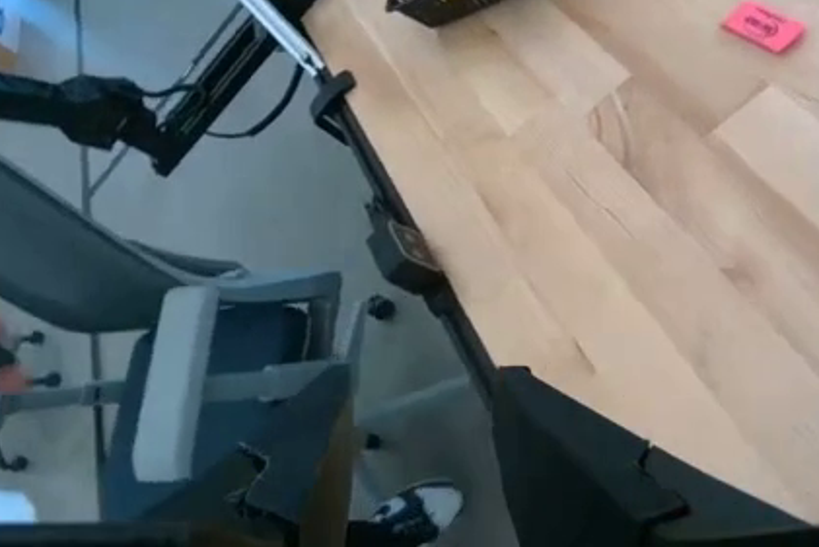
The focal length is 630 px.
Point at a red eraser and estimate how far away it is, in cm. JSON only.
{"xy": [757, 24], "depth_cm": 39.2}
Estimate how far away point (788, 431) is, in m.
0.320
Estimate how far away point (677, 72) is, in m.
0.422
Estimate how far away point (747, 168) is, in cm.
37.3
